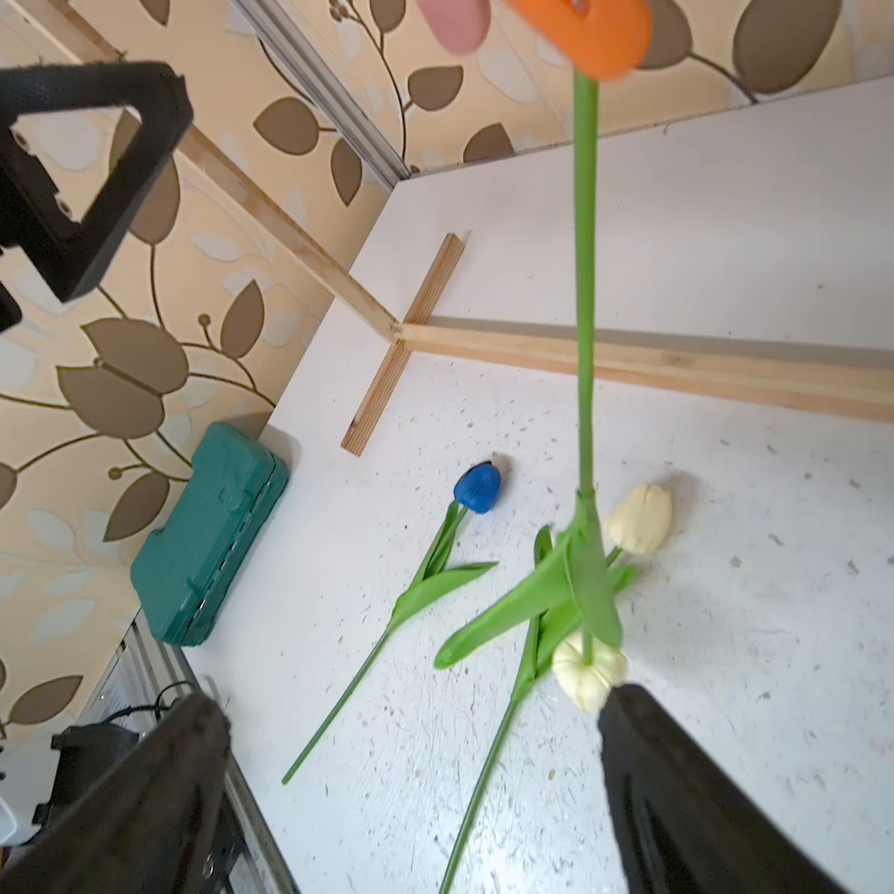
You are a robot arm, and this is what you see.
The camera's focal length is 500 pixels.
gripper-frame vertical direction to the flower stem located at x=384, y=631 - down
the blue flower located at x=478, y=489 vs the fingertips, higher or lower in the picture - higher
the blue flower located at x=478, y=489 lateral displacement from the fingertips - 5.8 cm to the right
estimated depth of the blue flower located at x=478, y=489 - 40.4 cm
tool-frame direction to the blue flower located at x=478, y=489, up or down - down
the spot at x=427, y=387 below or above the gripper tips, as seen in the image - above
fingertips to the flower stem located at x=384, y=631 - 35.8 cm
